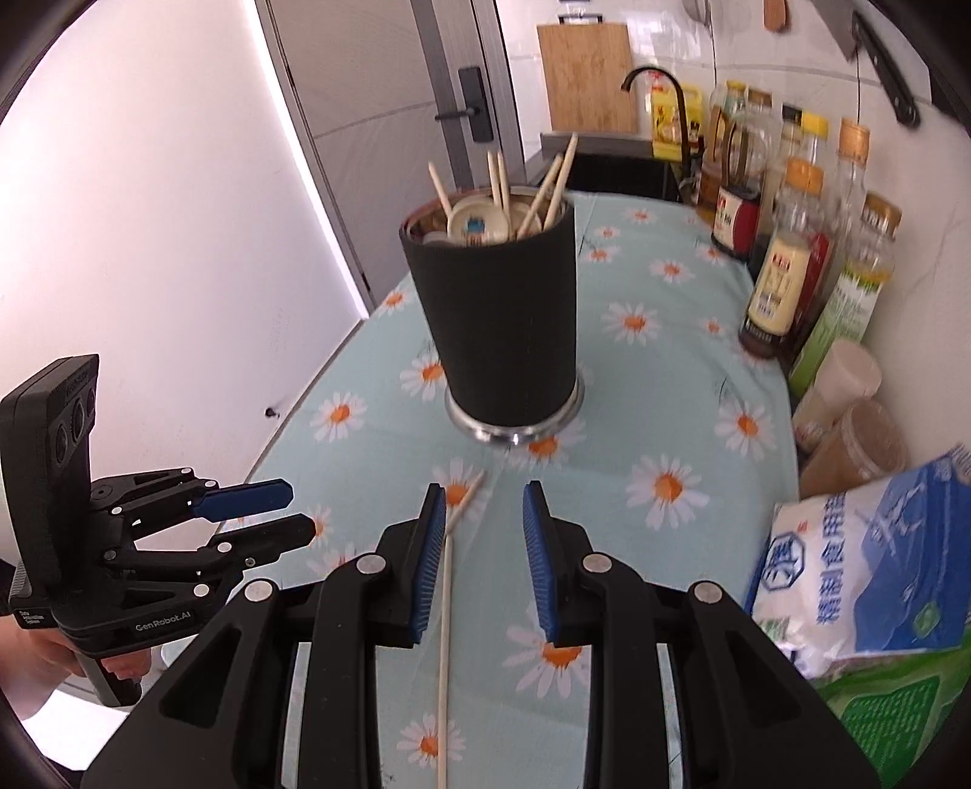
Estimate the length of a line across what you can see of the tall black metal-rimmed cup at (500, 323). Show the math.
Physical size ≈ 9.6 cm
Endpoints: (429, 328), (576, 318)
Size in pixels = √((576 − 429)² + (328 − 318)²) = 147 px
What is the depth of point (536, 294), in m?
0.200
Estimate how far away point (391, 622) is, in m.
0.065
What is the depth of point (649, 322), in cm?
35.4
